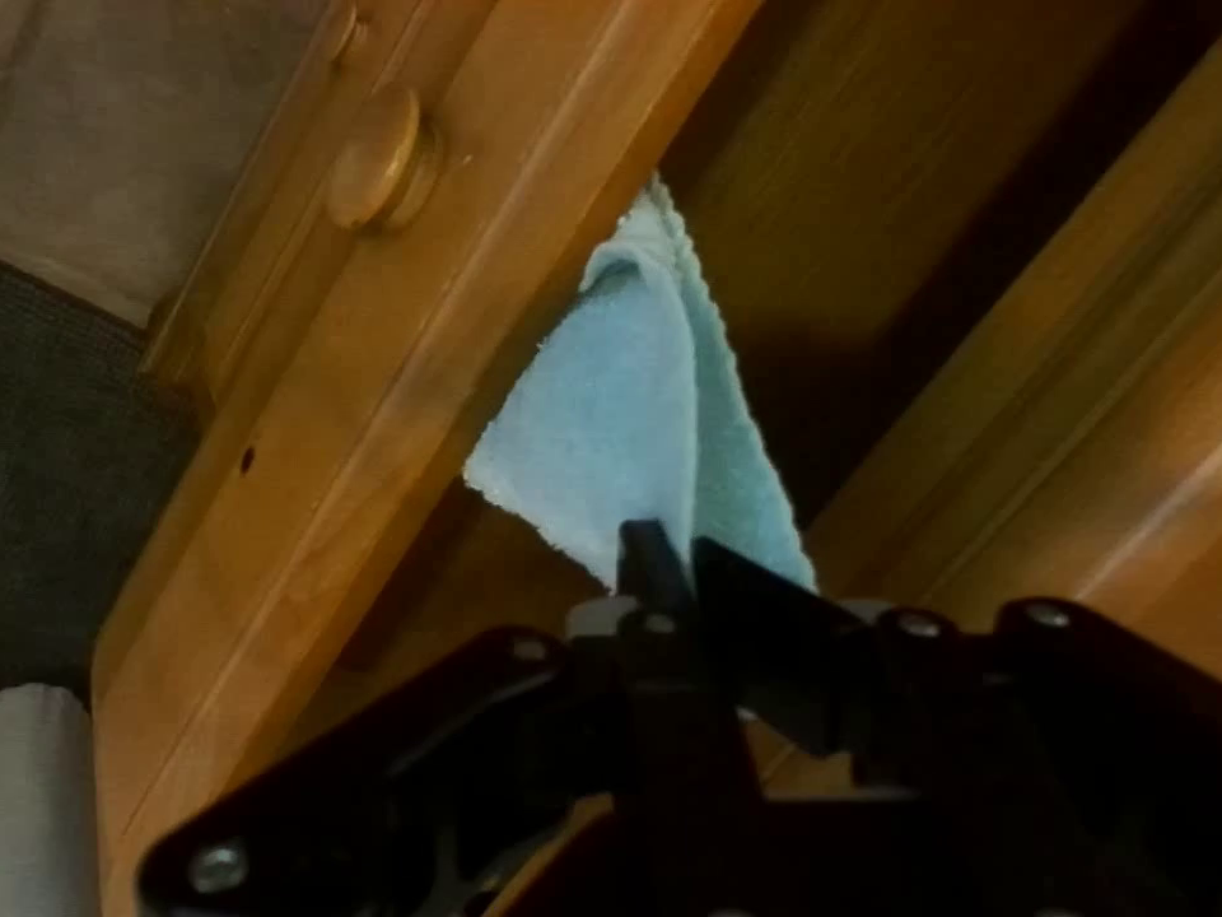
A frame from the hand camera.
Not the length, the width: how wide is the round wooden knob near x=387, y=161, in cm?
approx. 2.9cm
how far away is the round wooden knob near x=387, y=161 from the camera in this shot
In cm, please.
approx. 25.9cm
